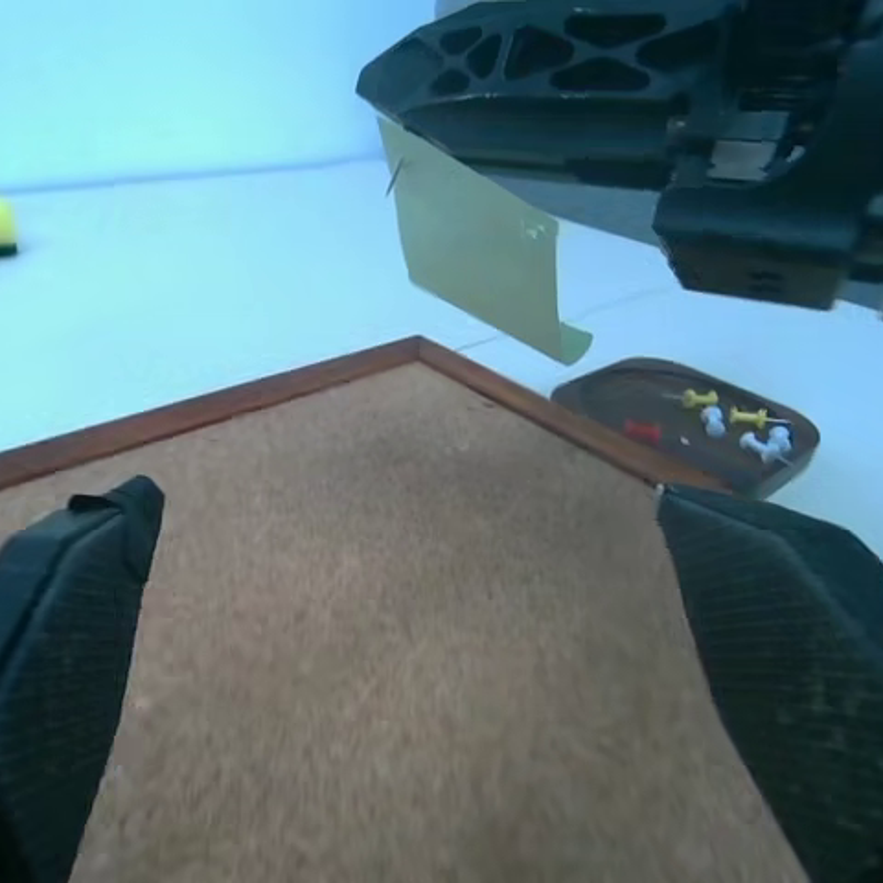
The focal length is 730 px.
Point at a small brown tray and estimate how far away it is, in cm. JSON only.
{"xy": [607, 392], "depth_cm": 31.2}
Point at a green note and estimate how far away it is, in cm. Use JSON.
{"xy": [479, 240], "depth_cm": 16.2}
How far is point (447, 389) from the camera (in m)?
0.304
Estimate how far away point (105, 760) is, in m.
0.082
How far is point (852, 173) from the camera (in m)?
0.097
